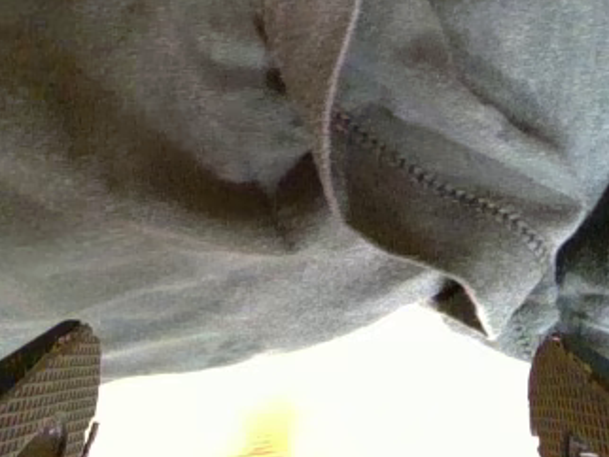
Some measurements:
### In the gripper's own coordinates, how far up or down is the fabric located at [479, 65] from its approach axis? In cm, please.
up: 2.4cm

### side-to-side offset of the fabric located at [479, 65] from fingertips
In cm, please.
right: 3.9cm

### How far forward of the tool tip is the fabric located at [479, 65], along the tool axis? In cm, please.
around 6.8cm

